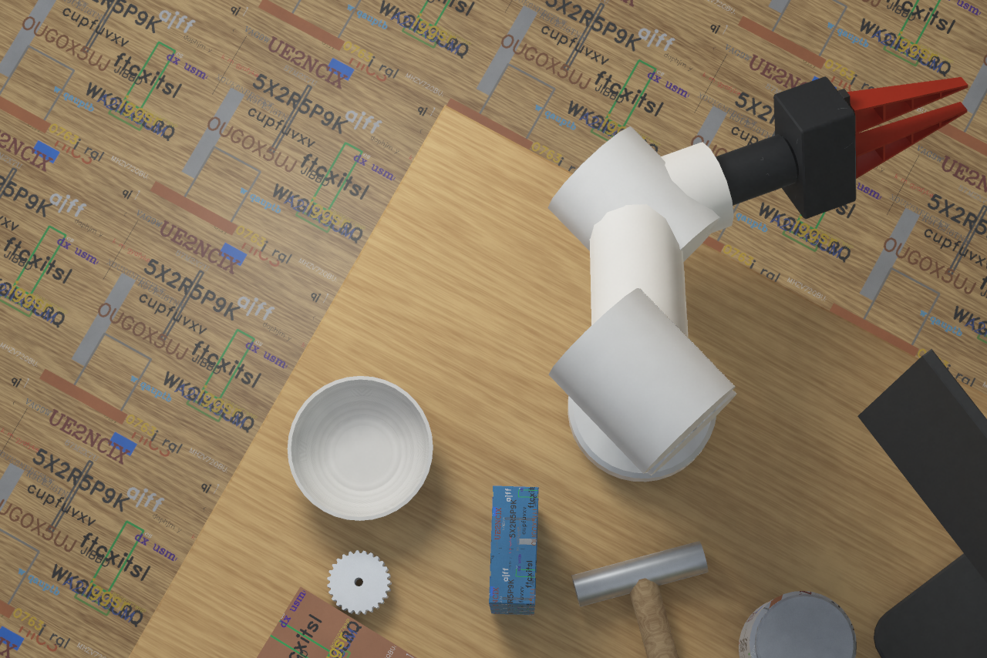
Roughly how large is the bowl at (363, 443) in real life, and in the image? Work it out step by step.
Real span ~ 12.0 cm
Opposite edges: (308, 499), (411, 397)
Span in the image = sqrt((411 - 308)**2 + (499 - 397)**2) = 145 px
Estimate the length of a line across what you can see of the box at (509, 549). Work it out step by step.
Real span ~ 3.5 cm
Opposite edges: (490, 549), (536, 551)
Span in the image = sqrt((536 - 490)**2 + (551 - 549)**2) = 46 px
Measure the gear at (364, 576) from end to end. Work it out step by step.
Real span ~ 5.1 cm
Opposite edges: (339, 606), (380, 558)
Span in the image = sqrt((380 - 339)**2 + (606 - 558)**2) = 63 px
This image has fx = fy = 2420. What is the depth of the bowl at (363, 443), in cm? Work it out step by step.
Distance from the camera = focal length * real span / span in the image = 2420 * 12.0 / 145 = 200.3 cm
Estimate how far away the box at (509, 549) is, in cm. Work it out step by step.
Distance from the camera = focal length * real span / span in the image = 2420 * 3.5 / 46 = 184.1 cm
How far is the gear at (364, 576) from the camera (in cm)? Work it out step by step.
Distance from the camera = focal length * real span / span in the image = 2420 * 5.1 / 63 = 195.9 cm
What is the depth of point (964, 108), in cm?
199.5
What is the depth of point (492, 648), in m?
2.02
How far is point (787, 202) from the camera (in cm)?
273.8
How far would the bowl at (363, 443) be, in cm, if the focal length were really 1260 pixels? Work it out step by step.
Distance from the camera = focal length * real span / span in the image = 1260 * 12.0 / 145 = 104.3 cm
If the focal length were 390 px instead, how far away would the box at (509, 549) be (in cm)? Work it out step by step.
Distance from the camera = focal length * real span / span in the image = 390 * 3.5 / 46 = 29.7 cm
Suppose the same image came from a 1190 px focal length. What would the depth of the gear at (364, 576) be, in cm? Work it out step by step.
Distance from the camera = focal length * real span / span in the image = 1190 * 5.1 / 63 = 96.3 cm
